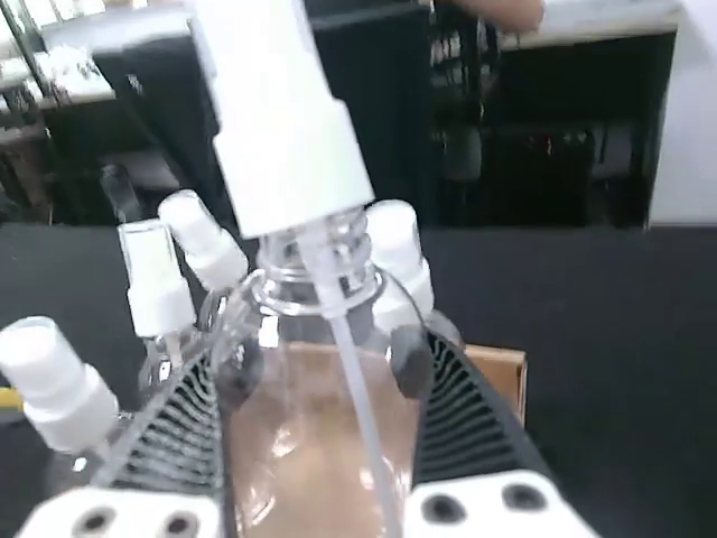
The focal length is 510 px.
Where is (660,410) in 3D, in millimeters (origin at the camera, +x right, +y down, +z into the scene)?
(155, 74, 257)

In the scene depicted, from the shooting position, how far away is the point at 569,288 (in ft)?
1.14

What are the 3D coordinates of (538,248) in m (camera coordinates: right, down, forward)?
(0.145, -0.012, 0.396)

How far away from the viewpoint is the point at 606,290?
1.117 feet

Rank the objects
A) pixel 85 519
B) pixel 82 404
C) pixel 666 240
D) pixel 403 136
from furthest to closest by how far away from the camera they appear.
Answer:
pixel 403 136, pixel 666 240, pixel 82 404, pixel 85 519

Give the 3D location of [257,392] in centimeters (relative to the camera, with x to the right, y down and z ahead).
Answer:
(-1.9, 2.6, 10.3)

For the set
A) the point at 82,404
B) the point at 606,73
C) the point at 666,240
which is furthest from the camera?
the point at 606,73

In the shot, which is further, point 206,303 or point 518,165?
point 518,165

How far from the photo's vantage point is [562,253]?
1.261 feet

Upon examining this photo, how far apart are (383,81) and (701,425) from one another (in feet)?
1.57

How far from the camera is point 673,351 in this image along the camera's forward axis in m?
0.29

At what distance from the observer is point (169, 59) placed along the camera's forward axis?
60.2 cm

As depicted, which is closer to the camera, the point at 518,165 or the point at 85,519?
the point at 85,519

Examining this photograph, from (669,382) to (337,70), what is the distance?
462 millimetres

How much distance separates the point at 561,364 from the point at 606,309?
5.9 centimetres

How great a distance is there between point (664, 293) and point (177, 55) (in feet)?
1.80

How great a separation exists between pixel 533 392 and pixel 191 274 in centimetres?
31.1

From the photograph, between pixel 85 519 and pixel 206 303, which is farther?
pixel 206 303

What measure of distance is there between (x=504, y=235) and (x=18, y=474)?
374 mm

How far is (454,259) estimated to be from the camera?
15.98 inches

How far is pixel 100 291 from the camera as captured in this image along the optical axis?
0.46 meters

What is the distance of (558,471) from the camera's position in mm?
240

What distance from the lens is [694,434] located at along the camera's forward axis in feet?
0.80
